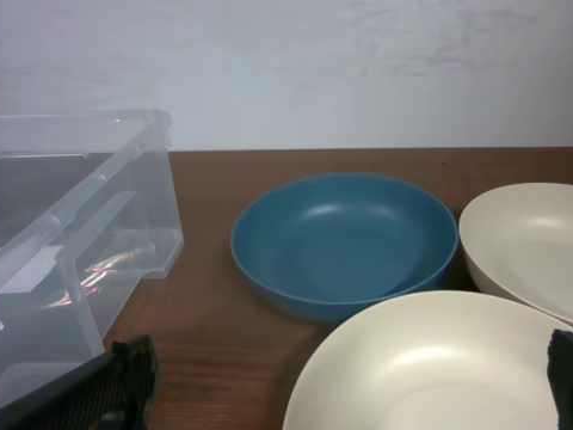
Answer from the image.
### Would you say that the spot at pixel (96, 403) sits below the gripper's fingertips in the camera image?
Yes.

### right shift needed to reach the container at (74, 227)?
No.

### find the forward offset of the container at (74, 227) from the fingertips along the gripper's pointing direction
About 6.1 inches.

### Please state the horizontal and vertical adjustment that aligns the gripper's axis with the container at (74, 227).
7.1 inches left, 1.7 inches down.

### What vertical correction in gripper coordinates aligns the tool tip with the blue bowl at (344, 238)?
4.9 inches down.

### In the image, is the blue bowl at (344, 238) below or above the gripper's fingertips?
Above.

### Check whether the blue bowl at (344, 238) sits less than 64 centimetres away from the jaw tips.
Yes.

